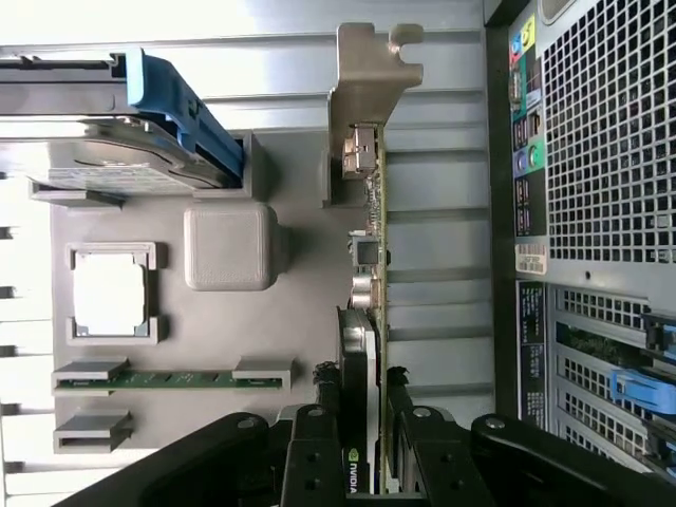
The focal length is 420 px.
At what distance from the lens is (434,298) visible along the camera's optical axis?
0.919 feet

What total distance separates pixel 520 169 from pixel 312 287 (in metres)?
0.150

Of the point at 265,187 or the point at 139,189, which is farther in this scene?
the point at 265,187

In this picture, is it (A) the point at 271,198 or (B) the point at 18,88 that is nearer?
(B) the point at 18,88

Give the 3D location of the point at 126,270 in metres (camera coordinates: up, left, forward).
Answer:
(-0.008, 0.131, 0.257)

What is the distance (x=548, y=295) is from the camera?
0.262 metres

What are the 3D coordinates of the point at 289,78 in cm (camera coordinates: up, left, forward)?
(12.0, 3.1, 27.6)

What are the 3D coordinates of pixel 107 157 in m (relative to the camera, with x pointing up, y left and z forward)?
(0.038, 0.087, 0.155)

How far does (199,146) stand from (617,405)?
0.213 m

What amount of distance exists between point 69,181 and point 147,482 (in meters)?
0.180

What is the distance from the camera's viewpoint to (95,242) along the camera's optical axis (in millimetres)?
260

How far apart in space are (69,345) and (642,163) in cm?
32.7

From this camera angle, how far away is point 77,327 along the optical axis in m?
0.259

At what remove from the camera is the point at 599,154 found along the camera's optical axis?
0.589 ft

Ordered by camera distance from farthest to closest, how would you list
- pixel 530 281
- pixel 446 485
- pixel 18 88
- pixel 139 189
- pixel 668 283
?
pixel 530 281
pixel 139 189
pixel 668 283
pixel 18 88
pixel 446 485

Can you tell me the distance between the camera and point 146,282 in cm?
26.0

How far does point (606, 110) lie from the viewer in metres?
0.172

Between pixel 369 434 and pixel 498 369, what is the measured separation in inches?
6.57

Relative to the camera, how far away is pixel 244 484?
3.80 inches

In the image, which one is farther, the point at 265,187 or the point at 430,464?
the point at 265,187

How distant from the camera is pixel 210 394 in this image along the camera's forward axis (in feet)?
0.902

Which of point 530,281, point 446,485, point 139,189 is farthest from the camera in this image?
point 530,281

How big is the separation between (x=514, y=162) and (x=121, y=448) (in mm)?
316
